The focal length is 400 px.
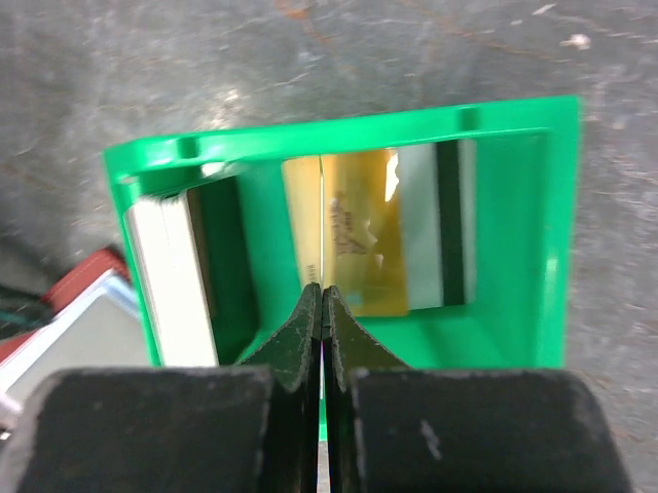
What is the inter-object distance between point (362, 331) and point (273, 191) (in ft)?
0.40

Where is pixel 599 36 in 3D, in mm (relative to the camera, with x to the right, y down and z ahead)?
(129, -100, 189)

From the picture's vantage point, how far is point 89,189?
212 millimetres

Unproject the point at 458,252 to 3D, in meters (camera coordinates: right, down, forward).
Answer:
(0.070, 0.002, 0.217)

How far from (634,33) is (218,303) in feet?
0.76

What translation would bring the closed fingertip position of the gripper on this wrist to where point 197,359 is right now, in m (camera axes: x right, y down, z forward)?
(-0.053, 0.030, 0.020)

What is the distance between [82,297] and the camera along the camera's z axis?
0.21 metres

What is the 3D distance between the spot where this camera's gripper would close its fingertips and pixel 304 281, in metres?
0.07

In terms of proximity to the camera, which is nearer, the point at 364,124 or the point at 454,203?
the point at 364,124

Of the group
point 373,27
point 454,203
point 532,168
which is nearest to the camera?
point 532,168

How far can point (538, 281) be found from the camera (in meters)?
0.15

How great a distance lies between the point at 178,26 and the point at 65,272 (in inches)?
5.74

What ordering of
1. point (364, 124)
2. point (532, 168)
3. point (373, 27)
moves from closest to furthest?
1. point (364, 124)
2. point (532, 168)
3. point (373, 27)

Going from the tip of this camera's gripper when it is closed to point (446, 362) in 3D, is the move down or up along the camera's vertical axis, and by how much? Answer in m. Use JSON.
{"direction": "down", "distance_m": 0.036}

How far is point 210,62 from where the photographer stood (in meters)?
0.19

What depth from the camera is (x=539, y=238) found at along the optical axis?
14.7cm

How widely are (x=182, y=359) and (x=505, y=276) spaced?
0.476ft

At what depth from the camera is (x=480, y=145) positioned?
0.649 feet

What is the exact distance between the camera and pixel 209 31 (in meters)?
0.19

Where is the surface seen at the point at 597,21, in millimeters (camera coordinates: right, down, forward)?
(127, -107, 187)

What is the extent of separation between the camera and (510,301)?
17.6 cm

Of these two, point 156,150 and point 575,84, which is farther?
point 575,84

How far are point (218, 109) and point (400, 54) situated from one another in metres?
0.09

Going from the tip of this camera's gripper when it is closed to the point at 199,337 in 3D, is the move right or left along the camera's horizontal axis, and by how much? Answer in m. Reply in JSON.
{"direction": "left", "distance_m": 0.051}

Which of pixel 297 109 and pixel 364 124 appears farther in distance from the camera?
pixel 297 109

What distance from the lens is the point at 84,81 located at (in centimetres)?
19.7
